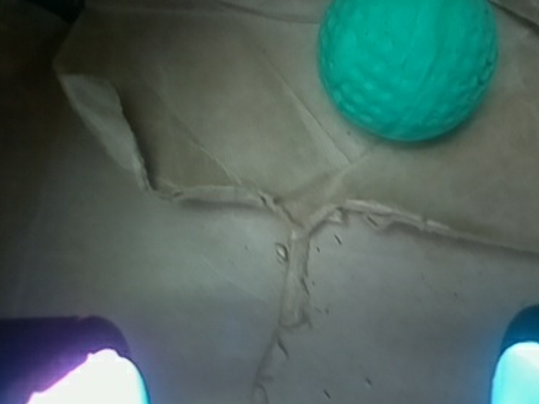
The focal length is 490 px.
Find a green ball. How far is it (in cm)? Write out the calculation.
Pixel: (406, 47)
Opposite edges: (319, 49), (497, 49)
Size in pixels = 497 − 319 = 178 px
Real size ≈ 3.8 cm
Distance from the camera = focal length × real size / size in pixels = 490 × 3.8 / 178 = 10.5 cm
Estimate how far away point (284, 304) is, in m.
0.119
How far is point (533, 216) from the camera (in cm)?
11.4
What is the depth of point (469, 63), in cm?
9.8
